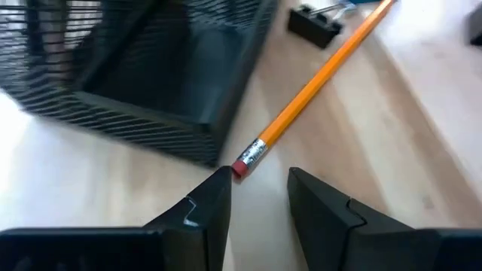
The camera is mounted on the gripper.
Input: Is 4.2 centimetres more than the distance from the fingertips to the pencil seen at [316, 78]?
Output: Nope
